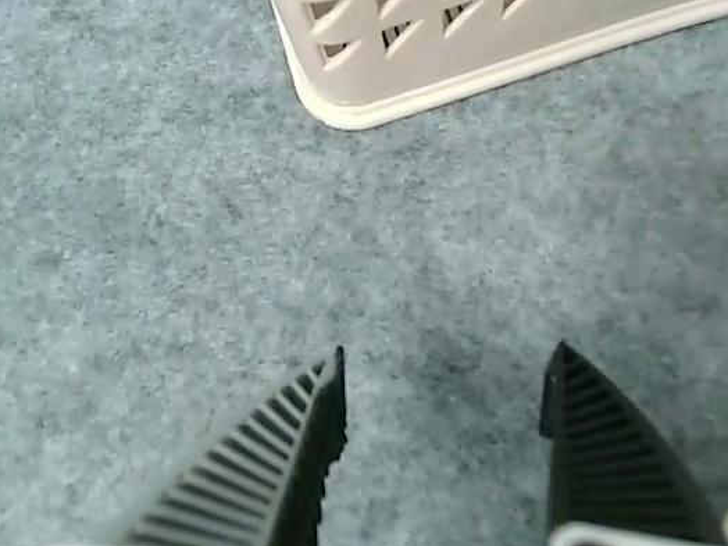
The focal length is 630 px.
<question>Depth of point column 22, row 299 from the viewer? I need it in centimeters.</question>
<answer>16.7</answer>
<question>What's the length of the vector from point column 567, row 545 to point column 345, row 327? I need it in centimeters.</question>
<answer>9.2</answer>
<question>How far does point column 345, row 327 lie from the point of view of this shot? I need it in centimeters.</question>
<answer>15.9</answer>
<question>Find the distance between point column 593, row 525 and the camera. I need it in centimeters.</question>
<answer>7.8</answer>
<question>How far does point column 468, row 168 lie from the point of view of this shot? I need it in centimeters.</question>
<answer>16.7</answer>
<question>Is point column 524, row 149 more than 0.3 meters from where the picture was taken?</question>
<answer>nope</answer>
